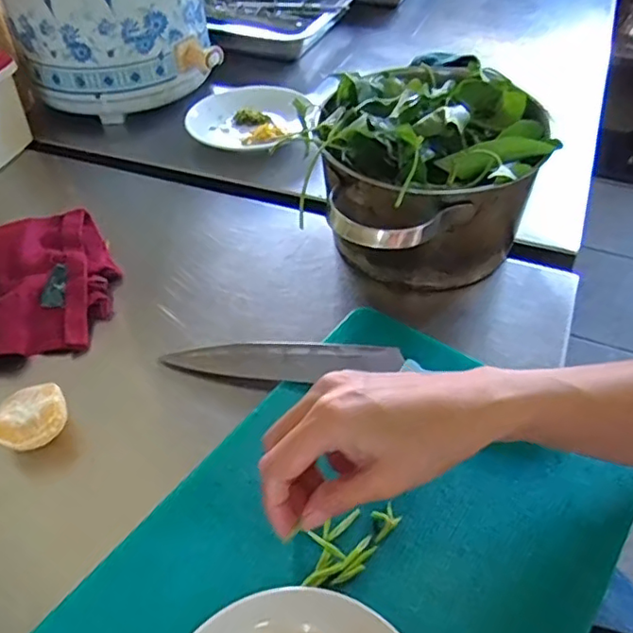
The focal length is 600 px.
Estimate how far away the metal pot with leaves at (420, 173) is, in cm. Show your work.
Edge pixels: (278, 143), (560, 141)
Actual span ≈ 25.0 cm
Span in the image = √((560 - 278)² + (143 - 141)²) = 282 px
Distance from the camera = focal length · actual span / span in the image = 600 · 25.0 / 282 = 53.2 cm
